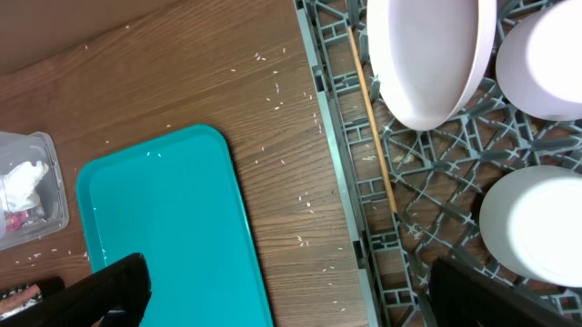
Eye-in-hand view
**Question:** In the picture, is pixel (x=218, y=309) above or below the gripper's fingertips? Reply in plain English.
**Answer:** Pixel (x=218, y=309) appears below the gripper's fingertips in the picture.

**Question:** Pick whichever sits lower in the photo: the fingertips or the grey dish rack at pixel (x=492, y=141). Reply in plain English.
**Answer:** The fingertips are lower in the photo.

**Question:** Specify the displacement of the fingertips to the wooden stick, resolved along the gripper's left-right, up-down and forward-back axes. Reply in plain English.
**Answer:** 80 millimeters to the right, 56 millimeters up and 338 millimeters forward from the fingertips.

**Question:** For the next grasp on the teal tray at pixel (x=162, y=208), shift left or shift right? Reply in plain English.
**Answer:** It's left for the teal tray.

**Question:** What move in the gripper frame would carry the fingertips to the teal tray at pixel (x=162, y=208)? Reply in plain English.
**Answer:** The TCP reaches the teal tray at pixel (x=162, y=208) after a tool-frame translation of 209 millimeters to the left, 197 millimeters down and 333 millimeters forward.

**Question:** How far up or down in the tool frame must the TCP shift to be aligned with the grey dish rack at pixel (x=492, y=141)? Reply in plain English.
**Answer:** For the arm to point straight at the grey dish rack at pixel (x=492, y=141), its up/down shift in the gripper's own frame is 50 millimeters down.

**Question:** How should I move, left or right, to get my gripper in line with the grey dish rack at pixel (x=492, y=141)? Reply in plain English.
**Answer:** Looks like right.

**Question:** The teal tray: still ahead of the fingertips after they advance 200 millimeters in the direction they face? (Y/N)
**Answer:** Y

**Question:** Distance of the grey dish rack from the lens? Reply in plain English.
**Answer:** Around 346 millimeters.

